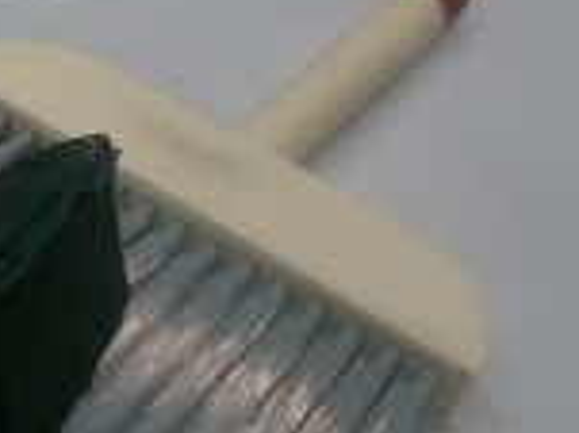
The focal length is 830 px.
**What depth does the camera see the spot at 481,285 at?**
0.225 m.

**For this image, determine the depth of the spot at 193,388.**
0.171 m.

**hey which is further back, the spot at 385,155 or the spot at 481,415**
The spot at 385,155.

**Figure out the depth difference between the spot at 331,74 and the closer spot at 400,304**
0.071 m.

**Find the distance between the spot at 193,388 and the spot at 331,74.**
0.120 m.

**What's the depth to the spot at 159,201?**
0.200 m.

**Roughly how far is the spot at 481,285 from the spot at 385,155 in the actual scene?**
0.055 m.

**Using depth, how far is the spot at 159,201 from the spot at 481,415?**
0.091 m.

